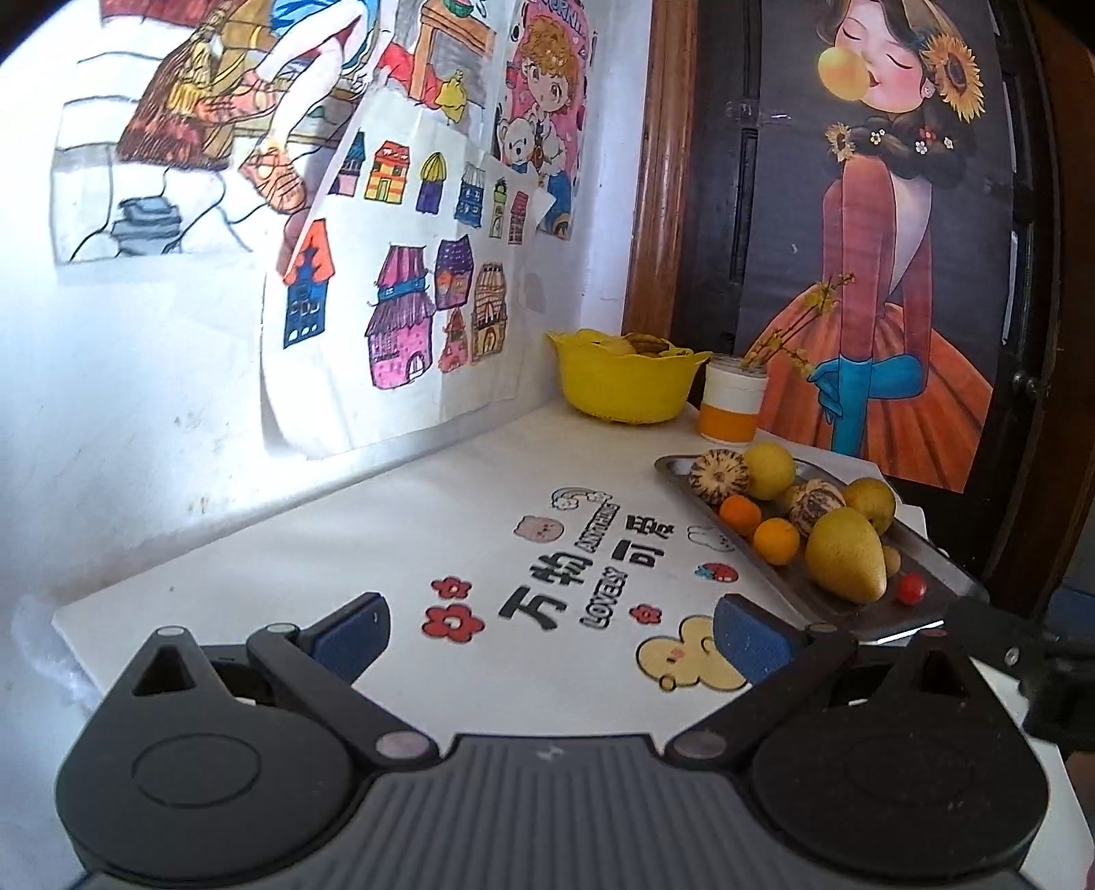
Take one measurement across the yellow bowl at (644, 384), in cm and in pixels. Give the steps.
Real span ≈ 16.2 cm
Opposite edges: (560, 372), (691, 384)
Span in the image = √((691 − 560)² + (384 − 372)²) = 132 px
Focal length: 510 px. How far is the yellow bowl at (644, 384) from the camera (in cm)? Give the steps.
Distance from the camera = focal length × real span ÷ span in the image = 510 × 16.2 ÷ 132 = 62.6 cm
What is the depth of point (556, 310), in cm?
65.6
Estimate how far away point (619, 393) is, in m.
0.58
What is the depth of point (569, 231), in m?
0.63
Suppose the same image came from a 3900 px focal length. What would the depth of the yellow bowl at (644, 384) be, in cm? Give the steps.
Distance from the camera = focal length × real span ÷ span in the image = 3900 × 16.2 ÷ 132 = 478.6 cm
